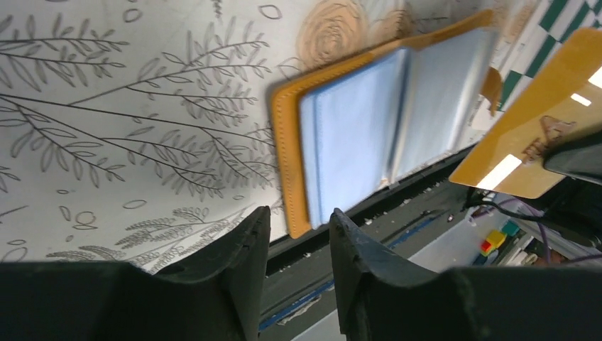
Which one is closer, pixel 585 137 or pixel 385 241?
pixel 585 137

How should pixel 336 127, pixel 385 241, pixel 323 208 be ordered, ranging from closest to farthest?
pixel 336 127 → pixel 323 208 → pixel 385 241

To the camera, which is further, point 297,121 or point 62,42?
point 297,121

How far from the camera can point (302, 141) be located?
0.146 meters

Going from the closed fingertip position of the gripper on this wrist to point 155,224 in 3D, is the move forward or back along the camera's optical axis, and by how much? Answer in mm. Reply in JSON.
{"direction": "back", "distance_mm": 19}

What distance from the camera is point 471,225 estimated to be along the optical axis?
0.501m

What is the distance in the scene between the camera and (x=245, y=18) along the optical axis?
0.351 feet

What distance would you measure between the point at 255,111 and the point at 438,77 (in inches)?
4.47

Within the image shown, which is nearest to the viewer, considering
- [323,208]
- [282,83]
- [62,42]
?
[62,42]

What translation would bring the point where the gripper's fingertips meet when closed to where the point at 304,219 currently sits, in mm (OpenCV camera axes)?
(3, 9, 38)

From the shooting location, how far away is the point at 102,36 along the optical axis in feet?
0.280

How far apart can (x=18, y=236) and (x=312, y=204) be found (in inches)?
4.97

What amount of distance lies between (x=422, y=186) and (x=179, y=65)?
0.845 ft

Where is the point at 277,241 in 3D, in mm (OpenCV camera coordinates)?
(-16, 43, 194)

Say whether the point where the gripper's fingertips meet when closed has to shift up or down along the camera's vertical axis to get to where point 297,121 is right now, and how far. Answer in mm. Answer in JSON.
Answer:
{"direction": "up", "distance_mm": 43}

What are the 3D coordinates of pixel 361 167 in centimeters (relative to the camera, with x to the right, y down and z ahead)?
(3.7, -0.4, 18.9)

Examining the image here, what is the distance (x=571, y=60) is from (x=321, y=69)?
3.76 inches

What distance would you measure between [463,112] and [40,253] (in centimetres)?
24.1

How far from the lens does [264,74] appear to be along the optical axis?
0.405ft

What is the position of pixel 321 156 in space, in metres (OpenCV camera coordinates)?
(0.010, -0.009, 0.158)

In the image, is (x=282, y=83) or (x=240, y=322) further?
(x=282, y=83)

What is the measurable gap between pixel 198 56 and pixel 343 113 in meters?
0.074

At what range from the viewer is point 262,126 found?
0.137m

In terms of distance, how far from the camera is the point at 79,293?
3.2 centimetres

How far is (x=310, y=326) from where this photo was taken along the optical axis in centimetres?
30.2

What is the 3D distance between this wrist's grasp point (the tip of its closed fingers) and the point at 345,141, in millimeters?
46

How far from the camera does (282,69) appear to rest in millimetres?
127
